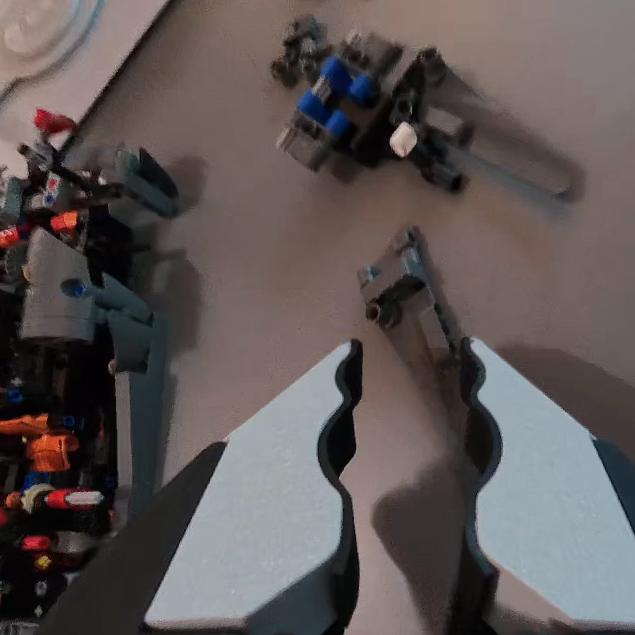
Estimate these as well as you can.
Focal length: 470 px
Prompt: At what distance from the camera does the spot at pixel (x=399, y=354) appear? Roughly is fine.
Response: Close to 17 centimeters.

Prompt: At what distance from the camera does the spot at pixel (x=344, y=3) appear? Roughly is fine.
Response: Close to 25 centimeters.

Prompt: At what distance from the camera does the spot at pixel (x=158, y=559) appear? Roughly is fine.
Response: Close to 7 centimeters.

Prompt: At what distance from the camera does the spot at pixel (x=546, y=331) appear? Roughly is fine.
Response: Close to 15 centimeters.

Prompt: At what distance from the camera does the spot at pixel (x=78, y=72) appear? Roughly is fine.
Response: Close to 34 centimeters.

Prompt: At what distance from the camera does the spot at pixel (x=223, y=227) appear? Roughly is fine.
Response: Close to 24 centimeters.

